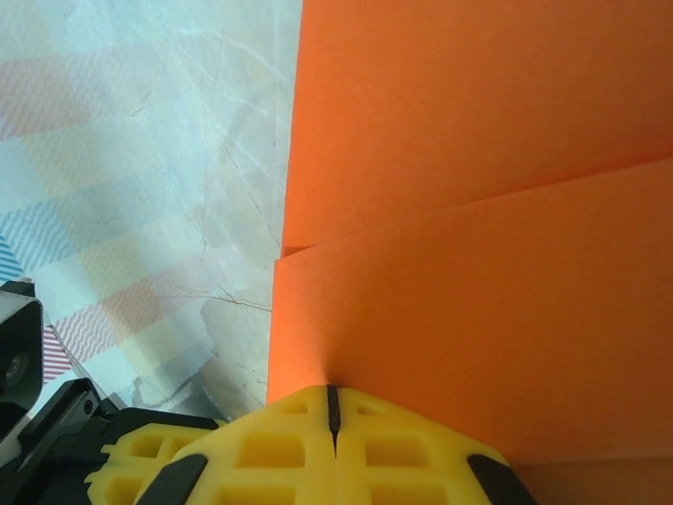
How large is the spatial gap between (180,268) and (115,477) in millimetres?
71

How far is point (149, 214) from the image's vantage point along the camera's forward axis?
0.127 meters

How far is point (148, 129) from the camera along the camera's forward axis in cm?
10.2

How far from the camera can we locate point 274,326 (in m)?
0.099

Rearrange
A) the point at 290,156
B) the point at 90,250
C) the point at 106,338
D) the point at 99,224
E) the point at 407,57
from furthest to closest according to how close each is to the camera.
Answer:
the point at 106,338
the point at 90,250
the point at 99,224
the point at 290,156
the point at 407,57

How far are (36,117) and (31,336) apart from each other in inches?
3.63

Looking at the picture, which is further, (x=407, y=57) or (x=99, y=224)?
(x=99, y=224)

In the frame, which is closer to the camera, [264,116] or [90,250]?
[264,116]

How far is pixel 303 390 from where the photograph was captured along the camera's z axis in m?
0.087

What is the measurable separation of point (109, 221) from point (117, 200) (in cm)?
2.2

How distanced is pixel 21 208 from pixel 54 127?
0.189m

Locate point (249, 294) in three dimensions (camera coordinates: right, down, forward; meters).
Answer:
(-0.020, 0.010, 0.103)

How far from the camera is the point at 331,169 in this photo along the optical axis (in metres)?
0.064

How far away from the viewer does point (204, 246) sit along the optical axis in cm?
11.0

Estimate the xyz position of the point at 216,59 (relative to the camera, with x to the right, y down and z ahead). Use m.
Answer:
(-0.020, -0.034, 0.072)

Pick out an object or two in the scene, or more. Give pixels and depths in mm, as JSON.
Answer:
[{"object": "paper", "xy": [473, 210], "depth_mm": 50}]

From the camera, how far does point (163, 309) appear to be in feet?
0.532

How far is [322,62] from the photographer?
56 mm
